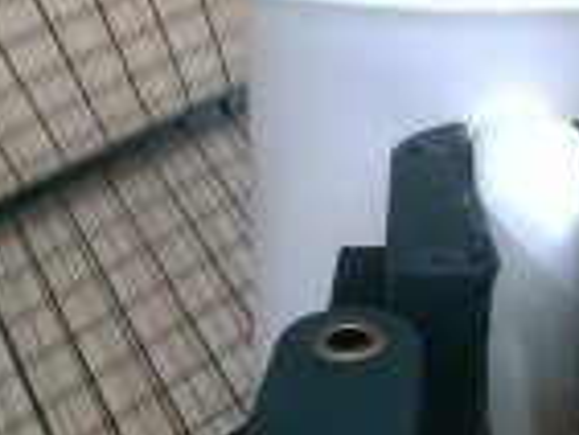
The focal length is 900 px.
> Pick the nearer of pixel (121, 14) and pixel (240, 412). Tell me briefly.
Closer: pixel (240, 412)
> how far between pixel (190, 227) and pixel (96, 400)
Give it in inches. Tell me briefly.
My estimate is 2.0 inches.
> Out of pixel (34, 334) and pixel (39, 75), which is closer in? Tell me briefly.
Should be pixel (34, 334).
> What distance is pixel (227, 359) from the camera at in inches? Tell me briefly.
I'd say 8.9 inches.
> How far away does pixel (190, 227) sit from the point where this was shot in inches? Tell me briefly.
That's 9.9 inches.
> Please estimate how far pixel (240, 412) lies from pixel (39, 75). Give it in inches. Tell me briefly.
Looks like 5.6 inches.
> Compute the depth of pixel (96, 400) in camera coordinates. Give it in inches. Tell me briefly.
Approximately 8.9 inches.
